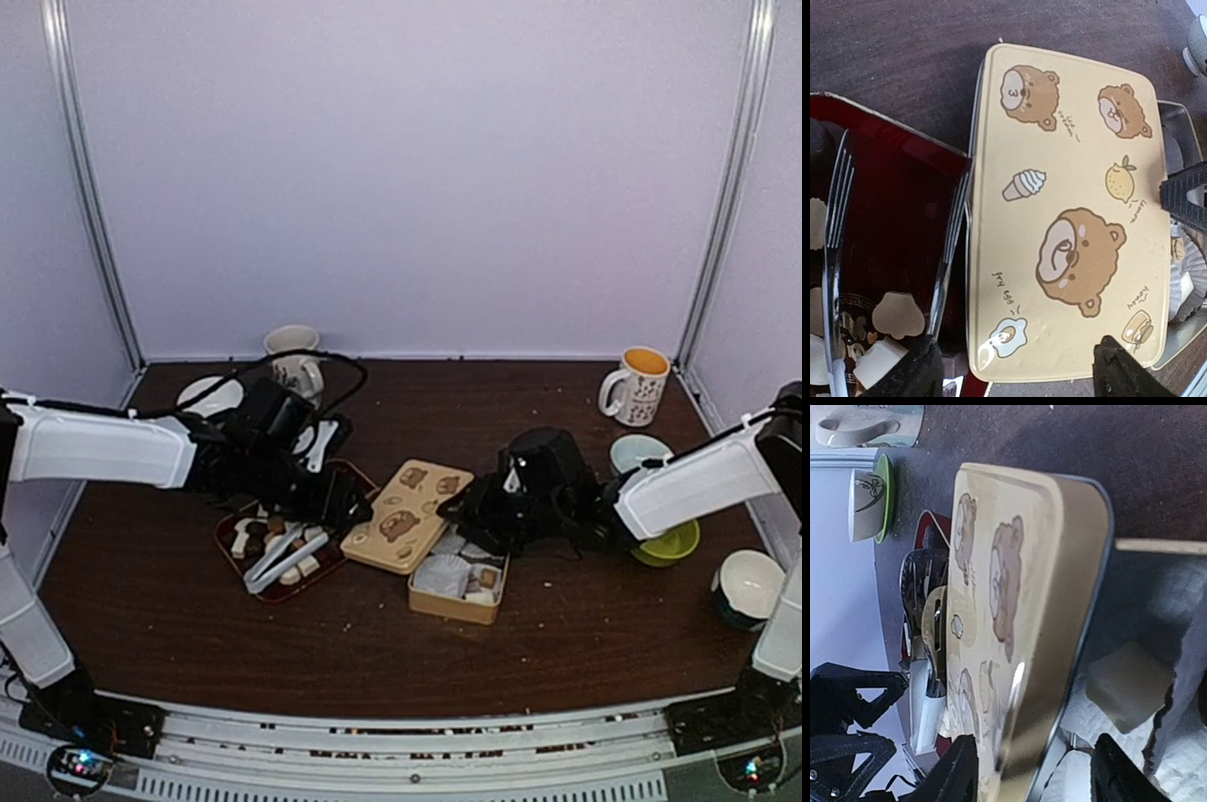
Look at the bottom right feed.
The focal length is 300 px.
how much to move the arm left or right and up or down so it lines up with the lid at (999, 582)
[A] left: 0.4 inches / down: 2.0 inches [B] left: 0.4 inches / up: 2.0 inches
B

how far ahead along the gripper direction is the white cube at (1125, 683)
0.5 inches

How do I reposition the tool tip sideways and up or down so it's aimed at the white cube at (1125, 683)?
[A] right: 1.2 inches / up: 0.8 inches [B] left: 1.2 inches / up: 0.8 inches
A

